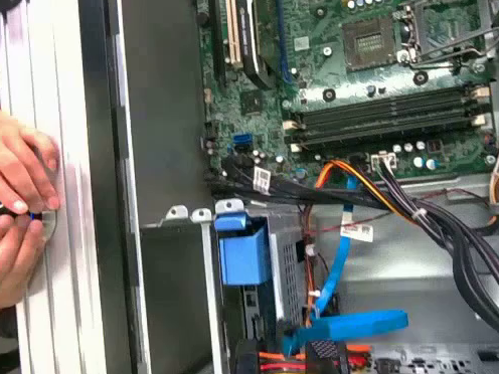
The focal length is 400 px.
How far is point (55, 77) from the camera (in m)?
0.436
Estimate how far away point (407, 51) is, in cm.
32.8
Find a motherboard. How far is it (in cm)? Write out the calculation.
Pixel: (354, 59)
Opposite edges: (202, 71), (494, 71)
Apparent size = 494 - 202 = 292 px
True size: about 24.8 cm
Depth = focal length * true size / apparent size = 400 * 24.8 / 292 = 34.0 cm
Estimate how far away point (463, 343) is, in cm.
32.9
